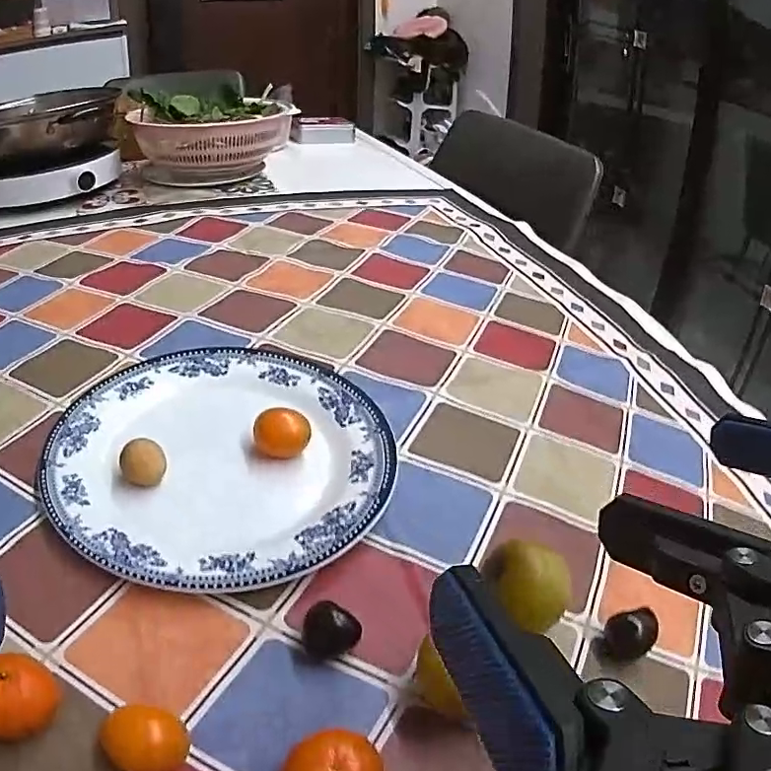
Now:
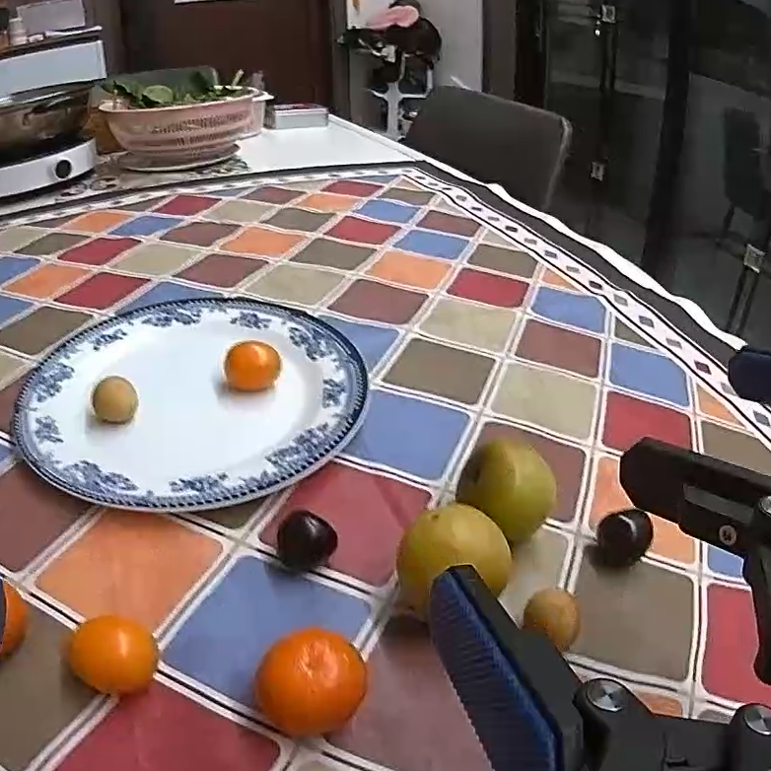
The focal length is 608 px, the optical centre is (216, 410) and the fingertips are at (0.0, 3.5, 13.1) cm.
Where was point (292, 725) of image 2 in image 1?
out of view
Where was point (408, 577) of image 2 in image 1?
[426, 670]
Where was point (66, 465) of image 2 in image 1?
[94, 533]
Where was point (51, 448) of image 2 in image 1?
[79, 511]
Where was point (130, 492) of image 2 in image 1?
[160, 568]
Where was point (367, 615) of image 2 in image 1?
[385, 705]
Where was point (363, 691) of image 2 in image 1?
out of view
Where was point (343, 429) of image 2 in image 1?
[371, 510]
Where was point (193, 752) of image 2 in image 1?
out of view
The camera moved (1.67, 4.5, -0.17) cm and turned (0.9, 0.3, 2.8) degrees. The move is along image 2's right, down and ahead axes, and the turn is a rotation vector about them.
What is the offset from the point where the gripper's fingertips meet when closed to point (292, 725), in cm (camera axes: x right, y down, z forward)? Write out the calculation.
Same point in image 1: out of view, so can't triangulate
Estimated depth ≈ 18.8 cm
Right of the camera ≈ 2.6 cm
Down from the camera ≈ 10.8 cm
Offset = (right, down, depth) - fingertips = (2.6, 10.8, 18.8) - (0.0, 3.5, 13.1) = (2.6, 7.3, 5.7) cm
Between the fingers? no
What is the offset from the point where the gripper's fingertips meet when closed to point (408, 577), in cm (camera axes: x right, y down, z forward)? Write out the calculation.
Same point in image 1: (426, 670)
Lens distortion: too large to triangulate
Estimated depth ≈ 22.2 cm
Right of the camera ≈ 7.5 cm
Down from the camera ≈ 6.5 cm
Offset = (right, down, depth) - fingertips = (7.5, 6.5, 22.2) - (0.0, 3.5, 13.1) = (7.5, 3.0, 9.1) cm
Between the fingers? no
